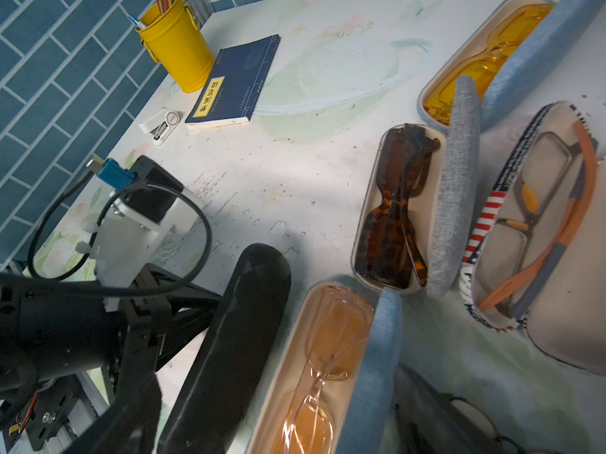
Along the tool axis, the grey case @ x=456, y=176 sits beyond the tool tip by 9.4 centimeters.
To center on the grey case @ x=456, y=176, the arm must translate right.
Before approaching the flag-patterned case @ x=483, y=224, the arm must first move 13.5 centimeters right and 1.9 centimeters up.
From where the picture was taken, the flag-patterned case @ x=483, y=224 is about 16.6 centimeters away.
